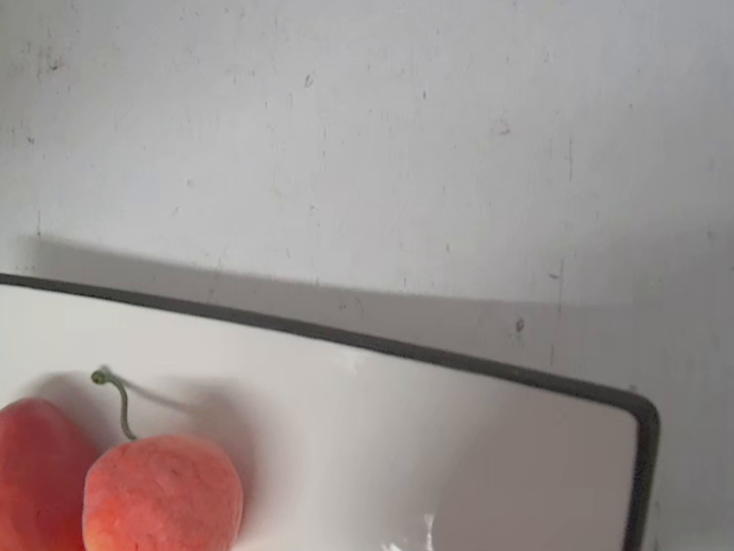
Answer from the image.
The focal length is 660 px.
Prompt: Does the gap between the lens and the spot at [69, 353] exceed 380 mm?
Response: no

Prompt: From where this photo was taken, how far away is the spot at [71, 518]? Use a full sentence.
Response: Along the camera's viewing axis, the spot at [71, 518] is 162 mm out.

Prompt: The spot at [69, 353] to the spot at [431, 41], how far? Use a full sentence.
Response: The spot at [69, 353] and the spot at [431, 41] are 137 mm apart.

Prompt: Which is closer to where the photo was taken from, the spot at [646, 416] or the spot at [431, 41]? Use a full sentence.
Response: Of the spot at [646, 416] and the spot at [431, 41], nearest the camera position is the spot at [646, 416].

Prompt: What's the camera's distance to the spot at [527, 381]? Use a full sentence.
Response: In camera coordinates, the spot at [527, 381] has a depth of 158 mm.

